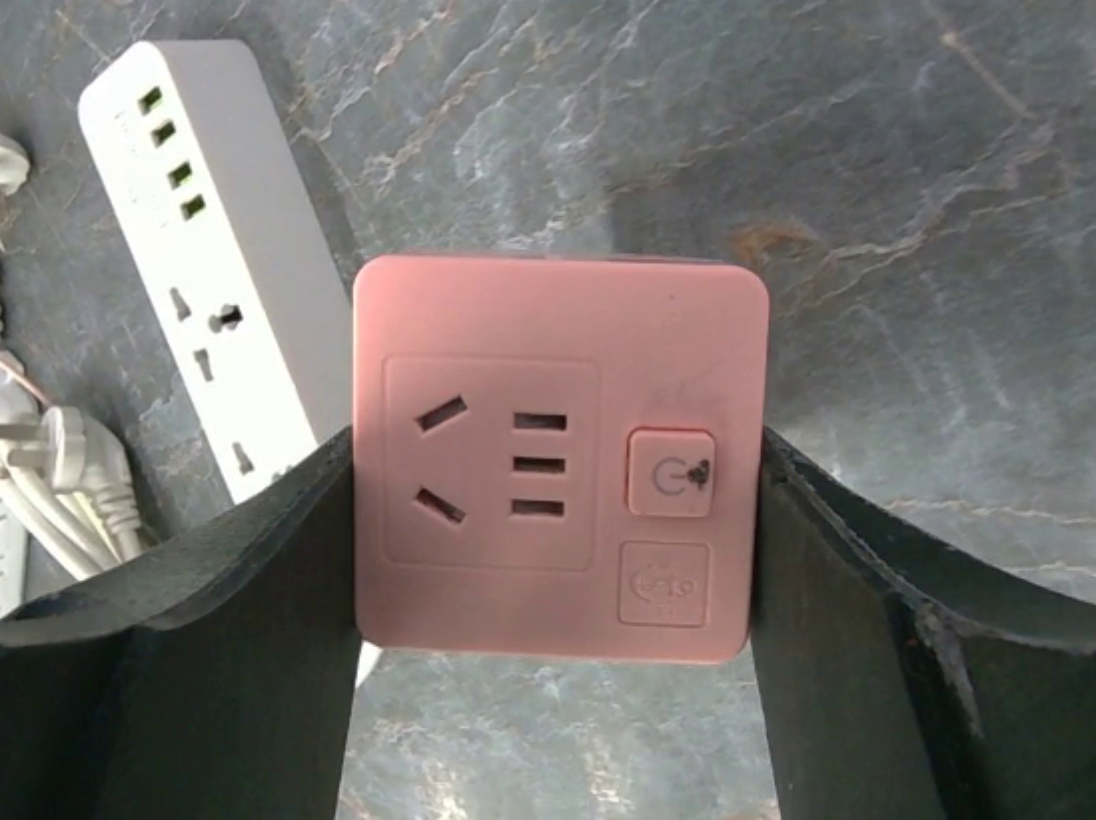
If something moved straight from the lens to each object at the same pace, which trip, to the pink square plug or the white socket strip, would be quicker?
The pink square plug.
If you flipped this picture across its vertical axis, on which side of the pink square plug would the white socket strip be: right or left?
Right.
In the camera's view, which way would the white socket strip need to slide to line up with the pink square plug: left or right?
Right.
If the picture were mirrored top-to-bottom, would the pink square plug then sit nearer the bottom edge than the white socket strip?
No.
